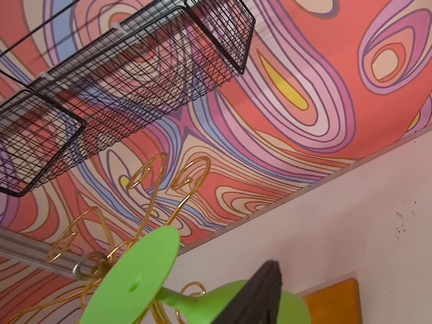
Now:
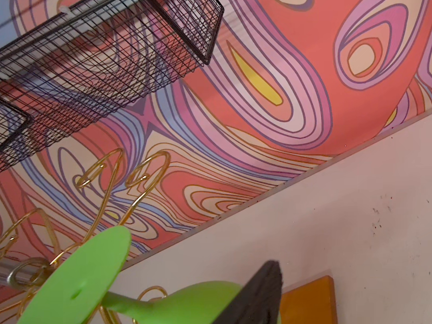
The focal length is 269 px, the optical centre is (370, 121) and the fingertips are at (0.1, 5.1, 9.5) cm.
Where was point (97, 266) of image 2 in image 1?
[151, 263]
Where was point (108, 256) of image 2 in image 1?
[160, 254]
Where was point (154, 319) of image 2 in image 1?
[198, 313]
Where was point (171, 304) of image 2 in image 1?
[212, 300]
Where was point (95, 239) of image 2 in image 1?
[148, 238]
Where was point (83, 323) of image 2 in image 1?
[142, 313]
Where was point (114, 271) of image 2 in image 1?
[166, 268]
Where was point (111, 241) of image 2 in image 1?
[161, 241]
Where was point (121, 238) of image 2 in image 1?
[171, 238]
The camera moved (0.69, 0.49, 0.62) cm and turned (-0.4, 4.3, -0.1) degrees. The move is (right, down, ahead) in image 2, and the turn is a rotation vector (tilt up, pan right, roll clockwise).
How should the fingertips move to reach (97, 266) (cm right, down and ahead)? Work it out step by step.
Match in image 1: (151, 263)
Lens distortion: small
Corrected for the turn = (151, 263) rotated by (0.4, -4.3, 0.1) degrees = (116, 270)
Parallax in x = 116 - 97 = 19 px
Pixels from centre = 116 - 370 = -254 px
Depth = (focal length · move right - pixels from centre · move ahead) / parallax = (269 · 0.69 - (-254) · 0.62) / 19 = (185.61 - (-157.48)) / 19 = 343.09 / 19 = 18.1 cm
Right of the camera ≈ -18.4 cm
Down from the camera ≈ 9.1 cm
From the fingertips = (right, down, depth) - fingertips = (-18.4, 9.1, 18.1) - (0.1, 5.1, 9.5) = (-18.5, 4.0, 8.6) cm
Between the fingers? no
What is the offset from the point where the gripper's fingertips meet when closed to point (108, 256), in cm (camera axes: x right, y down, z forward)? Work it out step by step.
Match in image 1: (160, 254)
Lens distortion: small
Corrected for the turn = (160, 254) rotated by (0.4, -4.3, 0.1) degrees = (126, 260)
Parallax in x = 126 - 108 = 18 px
Pixels from centre = 126 - 370 = -244 px
Depth = (focal length · move right - pixels from centre · move ahead) / parallax = (269 · 0.69 - (-244) · 0.62) / 18 = (185.61 - (-151.28)) / 18 = 336.89 / 18 = 18.7 cm
Right of the camera ≈ -18.2 cm
Down from the camera ≈ 8.8 cm
From the fingertips = (right, down, depth) - fingertips = (-18.2, 8.8, 18.7) - (0.1, 5.1, 9.5) = (-18.3, 3.7, 9.2) cm
Between the fingers? no
